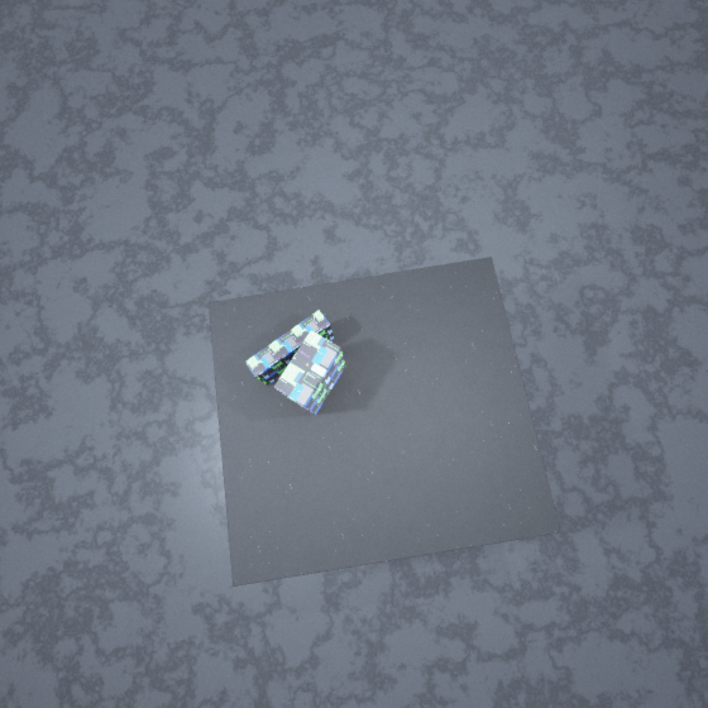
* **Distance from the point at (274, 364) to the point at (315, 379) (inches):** 5.4
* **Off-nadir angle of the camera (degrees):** 13
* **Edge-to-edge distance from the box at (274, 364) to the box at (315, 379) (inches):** 0.4
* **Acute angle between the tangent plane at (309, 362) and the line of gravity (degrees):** 90
